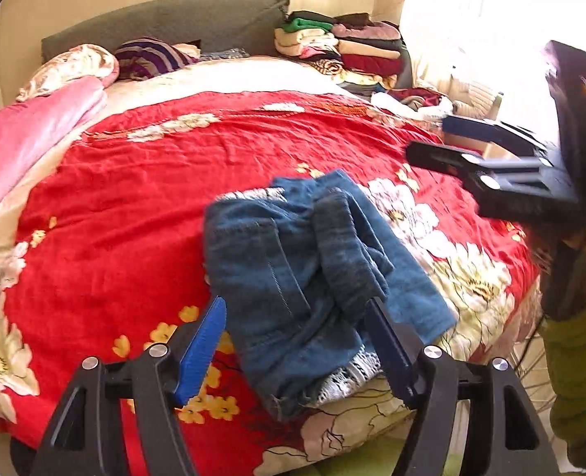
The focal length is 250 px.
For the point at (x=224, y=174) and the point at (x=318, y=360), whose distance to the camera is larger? the point at (x=224, y=174)
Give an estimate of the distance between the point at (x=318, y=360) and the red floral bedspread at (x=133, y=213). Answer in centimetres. approx. 26 centimeters
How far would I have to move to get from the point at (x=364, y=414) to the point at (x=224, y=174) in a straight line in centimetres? approx. 33 centimeters
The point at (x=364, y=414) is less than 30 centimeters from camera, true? yes
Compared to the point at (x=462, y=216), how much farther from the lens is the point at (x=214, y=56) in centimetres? approx. 106 centimeters
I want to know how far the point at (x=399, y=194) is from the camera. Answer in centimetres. approx. 34 centimeters
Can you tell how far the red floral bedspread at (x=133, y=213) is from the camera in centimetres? approx. 26 centimeters
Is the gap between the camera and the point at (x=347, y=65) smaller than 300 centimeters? yes
